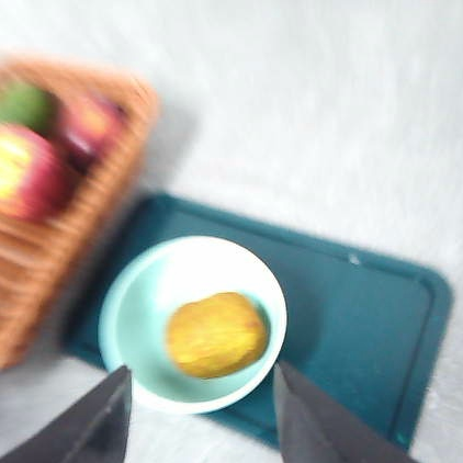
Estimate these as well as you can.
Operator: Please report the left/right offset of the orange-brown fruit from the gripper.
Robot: right 0.010 metres
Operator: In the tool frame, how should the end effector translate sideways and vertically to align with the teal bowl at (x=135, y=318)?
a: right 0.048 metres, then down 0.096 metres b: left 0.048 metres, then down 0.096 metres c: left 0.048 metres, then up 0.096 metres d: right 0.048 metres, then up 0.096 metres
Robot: b: left 0.048 metres, then down 0.096 metres
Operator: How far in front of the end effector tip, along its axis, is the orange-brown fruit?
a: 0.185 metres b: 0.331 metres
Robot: a: 0.185 metres
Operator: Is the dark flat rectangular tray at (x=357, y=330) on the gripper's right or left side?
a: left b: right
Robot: b: right
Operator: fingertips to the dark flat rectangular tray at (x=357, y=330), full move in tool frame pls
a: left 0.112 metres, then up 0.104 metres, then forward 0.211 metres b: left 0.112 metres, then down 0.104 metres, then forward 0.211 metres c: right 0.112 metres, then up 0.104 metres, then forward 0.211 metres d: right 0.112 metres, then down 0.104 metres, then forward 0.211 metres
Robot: d: right 0.112 metres, then down 0.104 metres, then forward 0.211 metres
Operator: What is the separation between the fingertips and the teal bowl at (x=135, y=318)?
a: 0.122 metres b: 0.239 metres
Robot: b: 0.239 metres
